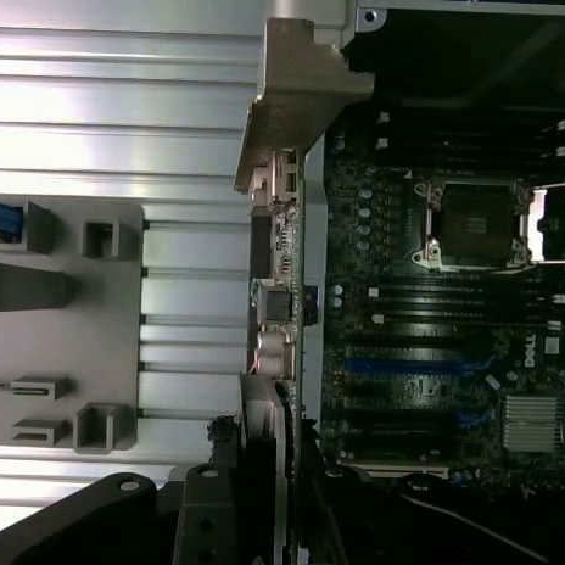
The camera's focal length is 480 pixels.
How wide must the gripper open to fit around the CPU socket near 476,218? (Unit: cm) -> 8.1 cm.
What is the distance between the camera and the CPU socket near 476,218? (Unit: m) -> 0.381 m.
